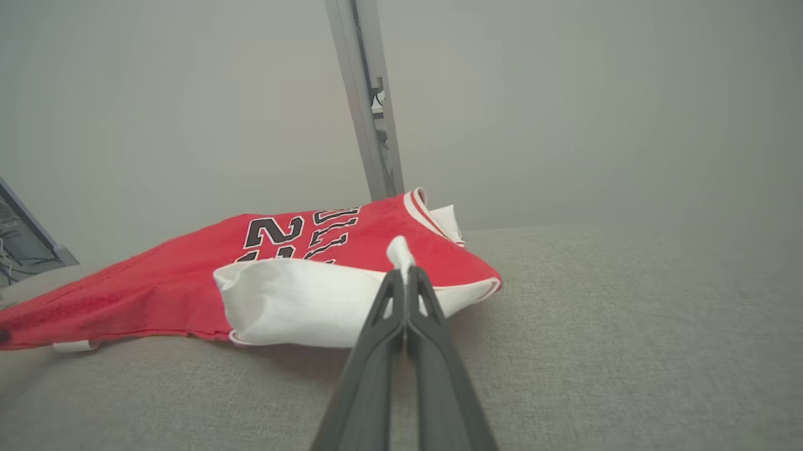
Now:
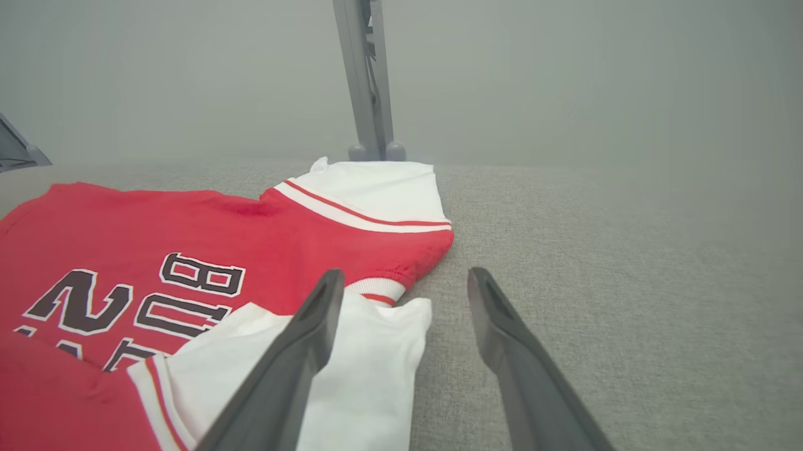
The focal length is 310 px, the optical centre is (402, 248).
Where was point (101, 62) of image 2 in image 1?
[137, 167]
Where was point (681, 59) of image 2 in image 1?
[662, 118]
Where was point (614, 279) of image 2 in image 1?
[669, 324]
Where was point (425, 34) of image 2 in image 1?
[430, 122]
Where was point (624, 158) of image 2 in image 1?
[627, 207]
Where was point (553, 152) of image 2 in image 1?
[559, 208]
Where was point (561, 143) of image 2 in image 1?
[565, 199]
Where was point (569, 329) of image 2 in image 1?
[644, 378]
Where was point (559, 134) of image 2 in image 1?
[563, 192]
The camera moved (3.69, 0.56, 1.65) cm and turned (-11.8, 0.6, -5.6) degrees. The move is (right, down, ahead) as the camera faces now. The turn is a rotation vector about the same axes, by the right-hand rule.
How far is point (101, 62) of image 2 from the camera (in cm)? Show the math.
Same point in image 1: (137, 167)
Lens distortion: too large to triangulate
Estimated depth: about 58.7 cm
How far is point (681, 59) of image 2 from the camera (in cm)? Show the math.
Same point in image 1: (662, 118)
Lens distortion: too large to triangulate
Estimated depth: about 42.1 cm
